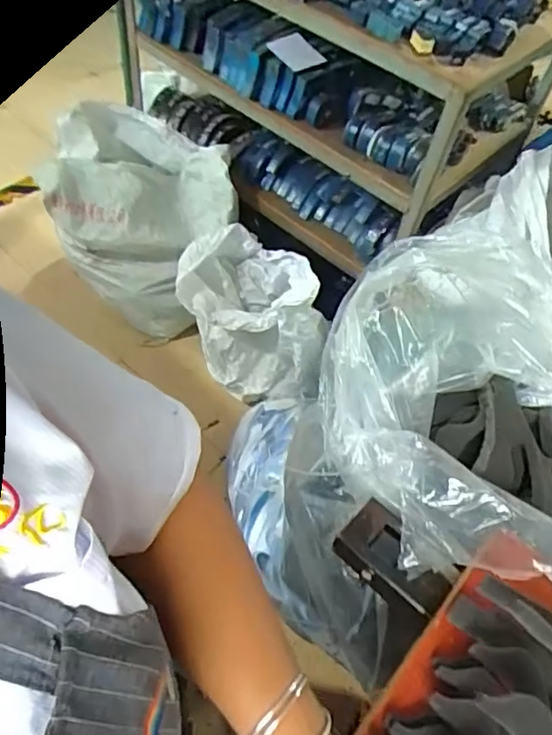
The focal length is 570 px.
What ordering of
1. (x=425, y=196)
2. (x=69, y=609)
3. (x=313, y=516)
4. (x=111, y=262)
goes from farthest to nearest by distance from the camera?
(x=111, y=262), (x=425, y=196), (x=313, y=516), (x=69, y=609)

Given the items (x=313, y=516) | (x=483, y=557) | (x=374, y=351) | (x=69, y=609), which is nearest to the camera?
(x=69, y=609)

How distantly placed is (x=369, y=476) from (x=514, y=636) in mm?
213

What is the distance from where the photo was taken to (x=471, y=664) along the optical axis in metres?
0.48

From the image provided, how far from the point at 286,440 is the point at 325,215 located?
68.9 cm

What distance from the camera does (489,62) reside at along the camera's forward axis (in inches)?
43.73

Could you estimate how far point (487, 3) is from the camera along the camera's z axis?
116.3 centimetres

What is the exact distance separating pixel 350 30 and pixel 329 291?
0.71 metres

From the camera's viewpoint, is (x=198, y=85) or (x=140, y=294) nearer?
(x=198, y=85)

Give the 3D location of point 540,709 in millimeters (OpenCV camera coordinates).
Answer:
(183, 237, 394)

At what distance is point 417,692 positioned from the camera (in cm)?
48.6

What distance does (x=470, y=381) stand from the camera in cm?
63.3

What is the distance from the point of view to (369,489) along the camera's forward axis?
0.64 m

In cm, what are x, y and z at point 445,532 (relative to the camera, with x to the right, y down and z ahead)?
(16.6, 16.2, 55.5)

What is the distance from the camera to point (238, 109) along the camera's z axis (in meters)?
1.42

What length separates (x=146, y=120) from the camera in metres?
1.45

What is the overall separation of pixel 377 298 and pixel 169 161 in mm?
1060

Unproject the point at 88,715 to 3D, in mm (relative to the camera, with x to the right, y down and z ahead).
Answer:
(-74, 137, 223)

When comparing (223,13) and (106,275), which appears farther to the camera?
(106,275)

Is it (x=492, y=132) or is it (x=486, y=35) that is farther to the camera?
(x=492, y=132)

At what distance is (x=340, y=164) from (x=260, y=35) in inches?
13.53

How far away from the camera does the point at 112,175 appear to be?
1436mm

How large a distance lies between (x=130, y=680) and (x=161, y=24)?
151.5 cm
